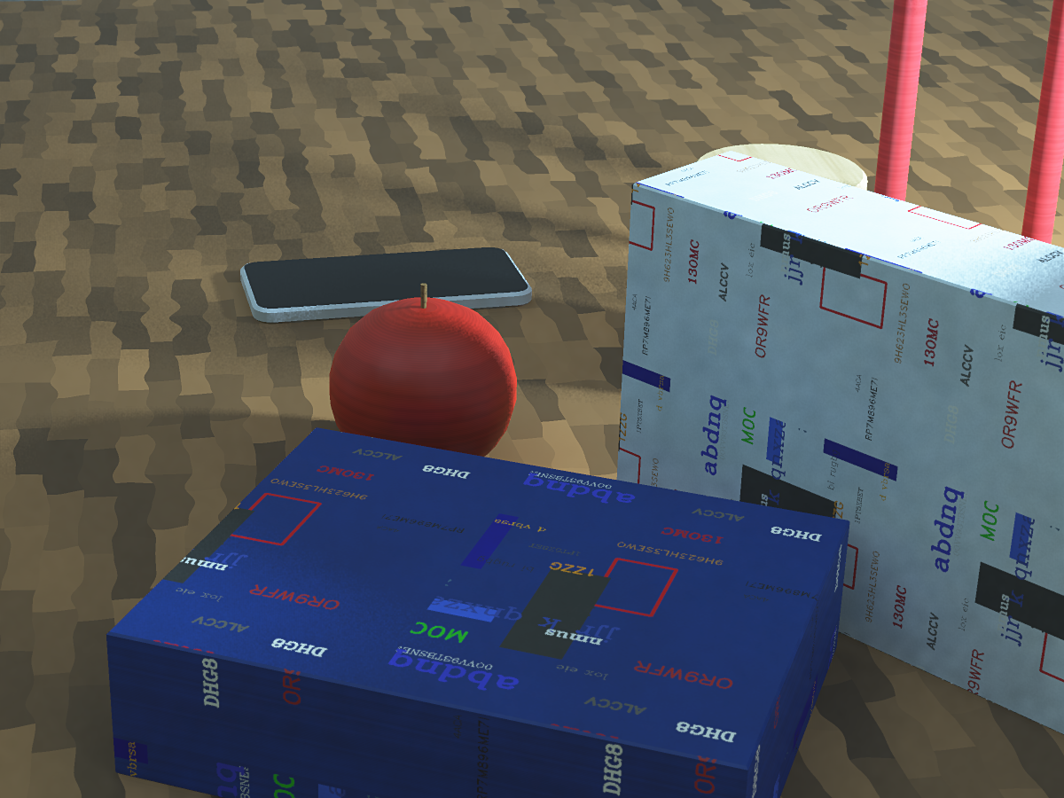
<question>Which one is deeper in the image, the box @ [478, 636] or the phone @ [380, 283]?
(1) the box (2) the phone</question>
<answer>(2) the phone</answer>
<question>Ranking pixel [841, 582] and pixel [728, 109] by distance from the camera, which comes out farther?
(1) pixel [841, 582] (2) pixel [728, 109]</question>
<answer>(2) pixel [728, 109]</answer>
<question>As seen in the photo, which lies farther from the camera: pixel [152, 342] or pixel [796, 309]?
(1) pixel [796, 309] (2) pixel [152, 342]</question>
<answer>(2) pixel [152, 342]</answer>
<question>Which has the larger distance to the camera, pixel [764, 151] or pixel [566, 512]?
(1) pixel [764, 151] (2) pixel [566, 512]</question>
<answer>(1) pixel [764, 151]</answer>
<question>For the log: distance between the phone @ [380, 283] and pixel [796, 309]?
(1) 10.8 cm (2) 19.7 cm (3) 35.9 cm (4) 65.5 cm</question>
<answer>(3) 35.9 cm</answer>
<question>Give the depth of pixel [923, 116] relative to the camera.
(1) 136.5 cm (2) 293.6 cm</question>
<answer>(1) 136.5 cm</answer>
